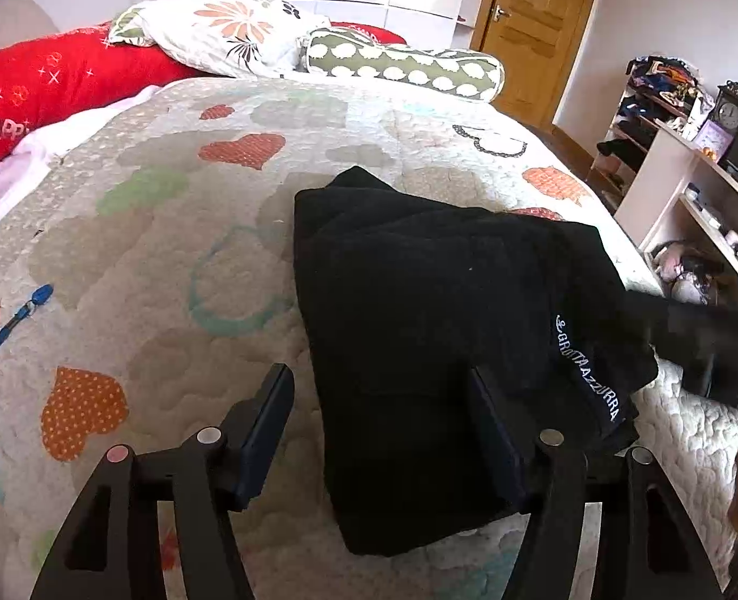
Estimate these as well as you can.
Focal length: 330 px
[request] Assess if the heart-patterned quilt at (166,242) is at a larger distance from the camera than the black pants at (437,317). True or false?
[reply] true
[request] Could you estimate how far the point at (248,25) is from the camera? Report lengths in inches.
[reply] 18.7 in
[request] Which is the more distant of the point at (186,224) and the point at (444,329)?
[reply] the point at (186,224)
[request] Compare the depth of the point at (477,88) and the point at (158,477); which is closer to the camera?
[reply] the point at (158,477)
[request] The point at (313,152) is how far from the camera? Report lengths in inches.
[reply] 12.1 in
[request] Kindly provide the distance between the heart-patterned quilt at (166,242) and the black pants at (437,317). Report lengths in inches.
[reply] 7.3 in
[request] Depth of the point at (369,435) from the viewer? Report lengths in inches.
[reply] 4.0 in
